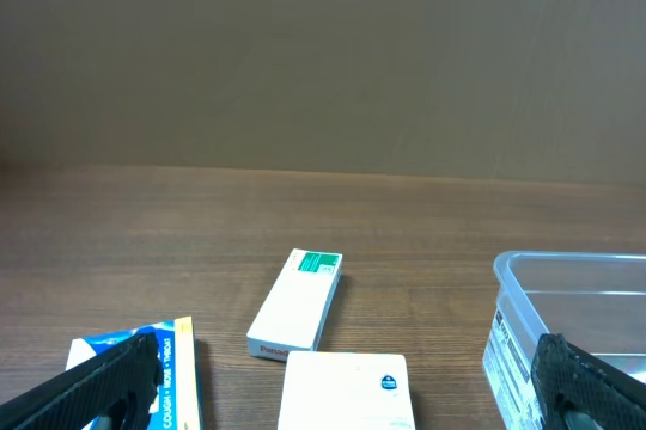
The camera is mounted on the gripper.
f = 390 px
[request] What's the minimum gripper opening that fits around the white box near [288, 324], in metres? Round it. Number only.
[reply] 0.05
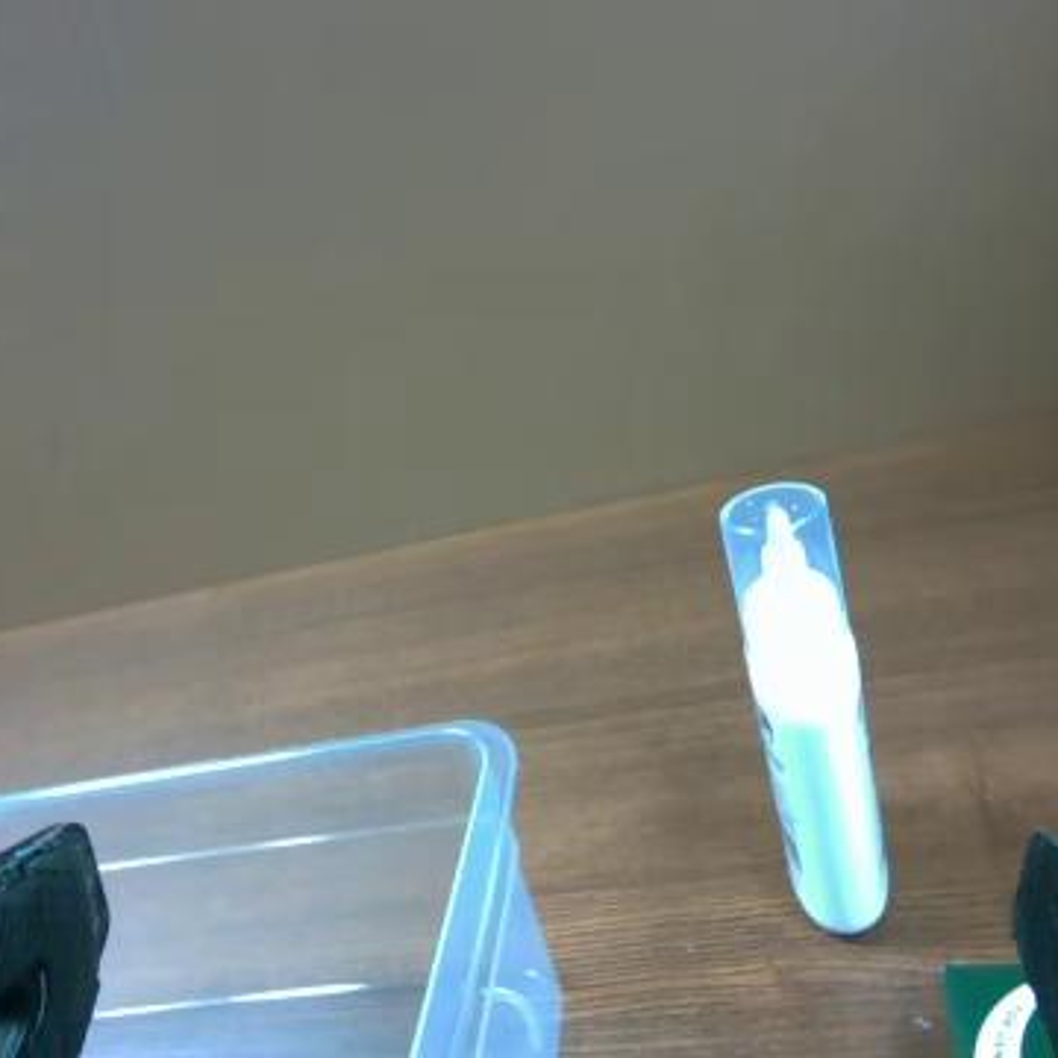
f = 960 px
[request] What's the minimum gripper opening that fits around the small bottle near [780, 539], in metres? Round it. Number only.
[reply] 0.03
